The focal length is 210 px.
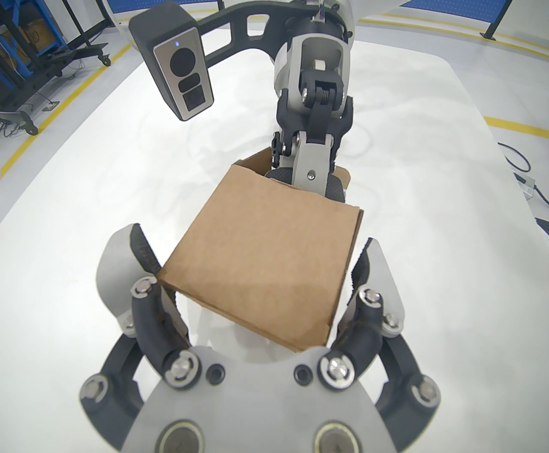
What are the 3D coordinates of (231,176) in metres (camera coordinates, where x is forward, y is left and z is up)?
(0.131, 0.019, 0.034)

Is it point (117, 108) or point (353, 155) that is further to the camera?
point (117, 108)

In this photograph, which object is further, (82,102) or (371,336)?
(82,102)

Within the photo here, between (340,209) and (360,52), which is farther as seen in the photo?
(360,52)

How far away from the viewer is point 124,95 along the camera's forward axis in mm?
316

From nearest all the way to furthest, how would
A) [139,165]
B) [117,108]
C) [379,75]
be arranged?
[139,165] < [117,108] < [379,75]

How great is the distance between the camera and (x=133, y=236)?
0.10 meters

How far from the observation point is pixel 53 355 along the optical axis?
0.468 ft

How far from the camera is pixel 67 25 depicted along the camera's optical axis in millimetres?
1906

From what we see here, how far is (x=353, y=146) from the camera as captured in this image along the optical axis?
254mm

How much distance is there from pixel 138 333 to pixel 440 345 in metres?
0.20

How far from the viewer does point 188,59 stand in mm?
124

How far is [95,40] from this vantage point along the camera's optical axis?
2.22 metres

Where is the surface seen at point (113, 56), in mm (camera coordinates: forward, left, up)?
(1872, 1474, 1719)

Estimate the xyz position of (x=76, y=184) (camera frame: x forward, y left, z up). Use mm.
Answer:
(229, 217, 54)

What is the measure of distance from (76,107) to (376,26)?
9.652ft

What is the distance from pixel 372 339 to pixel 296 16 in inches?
8.13

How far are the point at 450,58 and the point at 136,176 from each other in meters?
2.68

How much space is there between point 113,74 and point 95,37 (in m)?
1.40

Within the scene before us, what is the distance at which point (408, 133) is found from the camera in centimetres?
26.6

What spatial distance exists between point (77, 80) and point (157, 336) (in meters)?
2.67

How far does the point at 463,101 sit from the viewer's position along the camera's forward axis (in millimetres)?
312

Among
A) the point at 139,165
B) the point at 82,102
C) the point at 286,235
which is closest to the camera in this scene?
the point at 286,235
